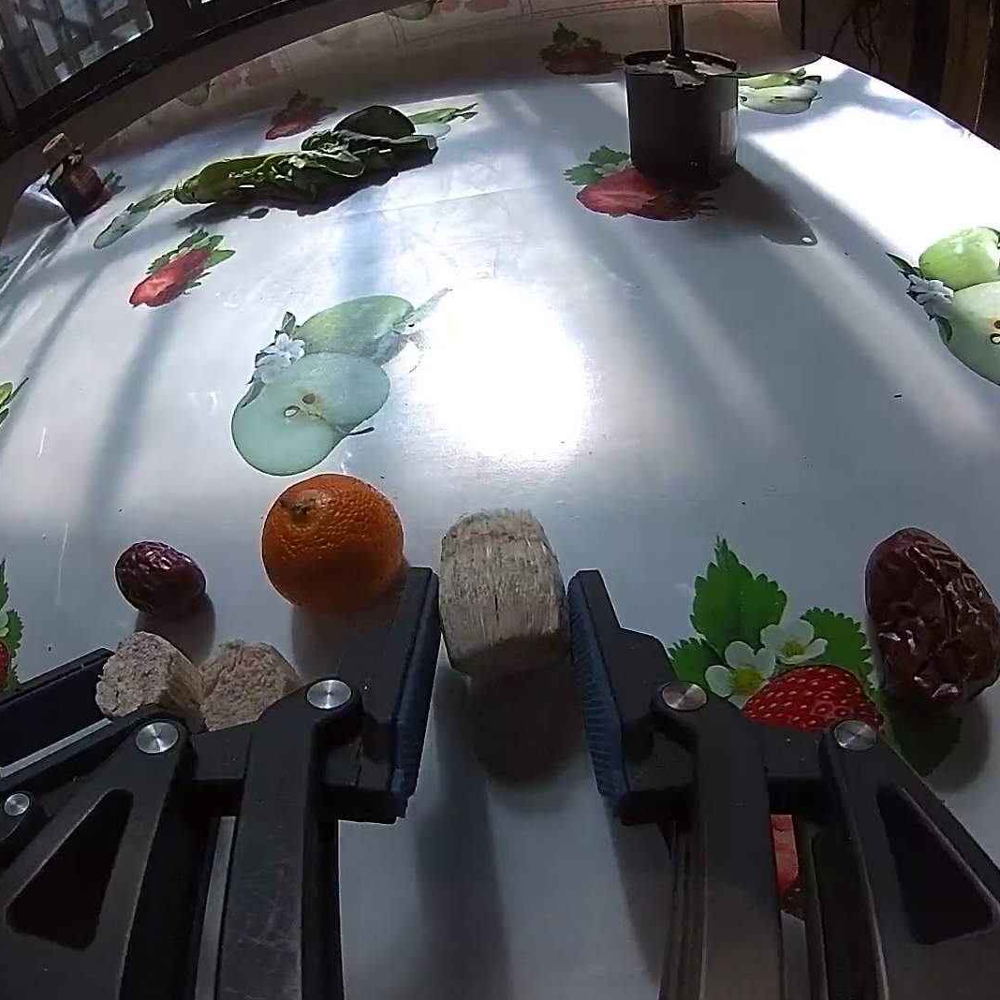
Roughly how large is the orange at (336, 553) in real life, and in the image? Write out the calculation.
Actual size ≈ 3.4 cm
Opposite edges: (308, 479), (358, 612)
Apparent size = √((358 - 308)² + (612 - 479)²) = 142 px
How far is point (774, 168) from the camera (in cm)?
25.7
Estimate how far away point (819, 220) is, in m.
0.219
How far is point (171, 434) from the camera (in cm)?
19.7
